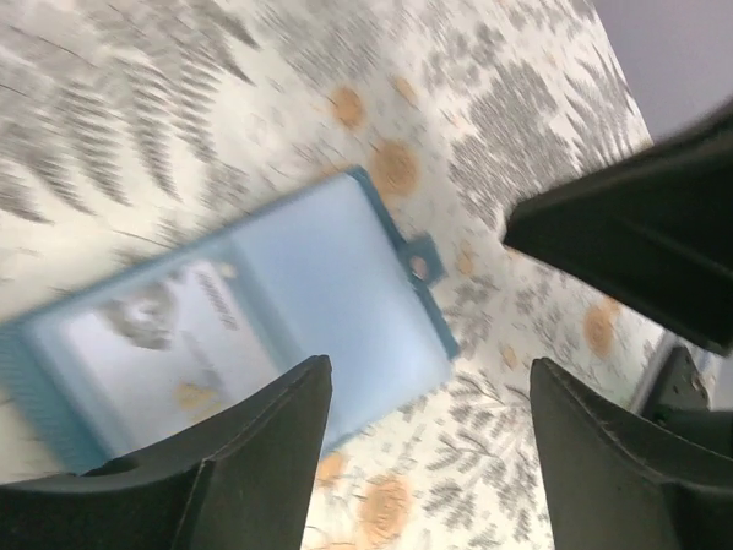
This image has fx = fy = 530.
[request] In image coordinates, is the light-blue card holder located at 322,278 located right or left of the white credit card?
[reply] Right
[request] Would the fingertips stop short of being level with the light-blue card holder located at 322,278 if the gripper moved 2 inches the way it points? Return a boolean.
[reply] True
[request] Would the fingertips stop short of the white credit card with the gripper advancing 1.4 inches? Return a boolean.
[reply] False
